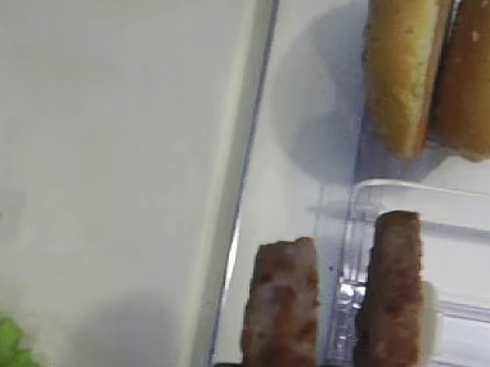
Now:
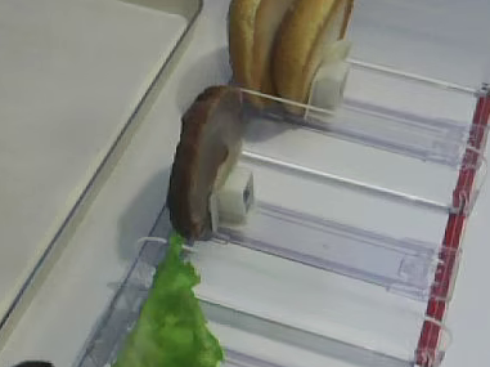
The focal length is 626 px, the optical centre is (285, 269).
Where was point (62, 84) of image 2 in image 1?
[114, 141]
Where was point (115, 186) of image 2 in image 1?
[231, 301]
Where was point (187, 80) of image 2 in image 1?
[284, 99]
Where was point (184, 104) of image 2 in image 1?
[291, 145]
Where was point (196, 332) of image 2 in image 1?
out of view
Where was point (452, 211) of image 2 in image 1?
out of view
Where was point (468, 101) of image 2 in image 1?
out of view
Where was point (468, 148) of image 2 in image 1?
out of view
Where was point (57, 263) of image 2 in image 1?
out of view
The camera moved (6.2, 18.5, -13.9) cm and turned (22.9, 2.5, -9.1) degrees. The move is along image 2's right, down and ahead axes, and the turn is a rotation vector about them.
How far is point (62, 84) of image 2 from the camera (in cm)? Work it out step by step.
Match in image 1: (114, 141)
Lens distortion: small
Without the rotation = (114, 141) rotated by (-22.9, -2.5, 9.1) degrees = (88, 365)
Disparity in y = 365 − 84 = 281 px
Pixels from centre = 365 − 269 = 96 px
Depth = (focal length × move down − pixels from centre × move ahead) / disparity = (626 × 18.5 − 96 × (-13.9)) / 281 = (11581 − (-1334.4)) / 281 = 12915.4 / 281 = 46.0 cm
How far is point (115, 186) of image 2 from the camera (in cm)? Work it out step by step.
Match in image 1: (231, 301)
Lens distortion: small
Without the rotation = (231, 301) rotated by (-22.9, -2.5, 9.1) degrees = (169, 559)
Disparity in y = 559 − 186 = 373 px
Pixels from centre = 559 − 269 = 290 px
Depth = (focal length × move down − pixels from centre × move ahead) / disparity = (626 × 18.5 − 290 × (-13.9)) / 373 = (11581 − (-4031)) / 373 = 15612 / 373 = 41.9 cm
